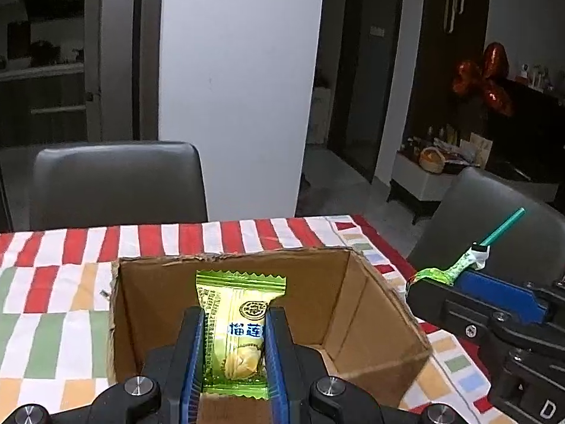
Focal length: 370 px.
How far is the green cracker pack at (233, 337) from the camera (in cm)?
12.6
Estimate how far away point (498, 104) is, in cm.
198.2
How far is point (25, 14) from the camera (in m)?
2.636
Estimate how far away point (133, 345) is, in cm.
34.0
